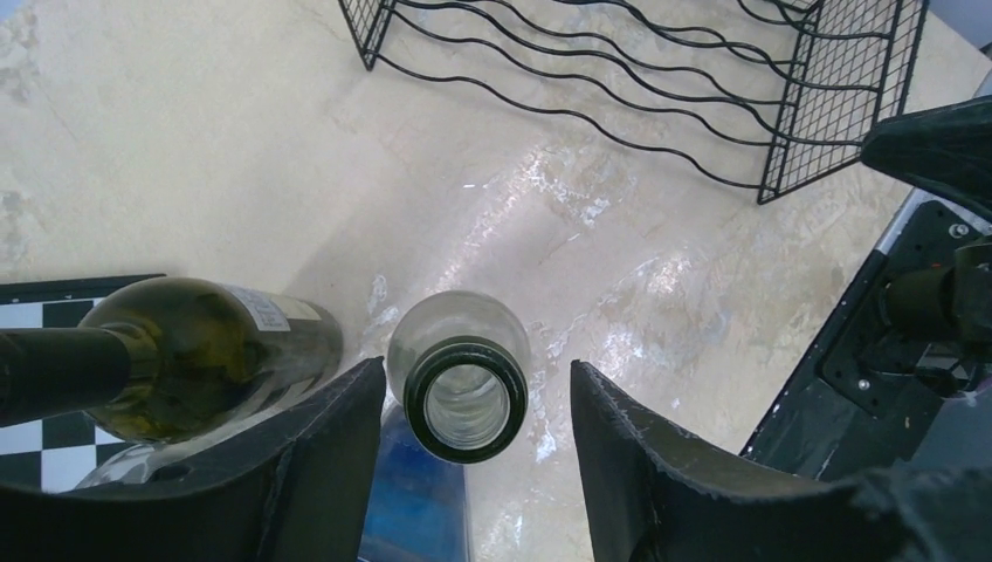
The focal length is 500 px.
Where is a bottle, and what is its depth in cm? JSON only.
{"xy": [187, 351], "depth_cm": 20.2}
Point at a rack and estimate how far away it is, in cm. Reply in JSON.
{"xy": [841, 76], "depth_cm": 47.3}
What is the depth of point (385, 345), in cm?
41.1
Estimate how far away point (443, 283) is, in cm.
42.0
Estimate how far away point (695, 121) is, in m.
0.453
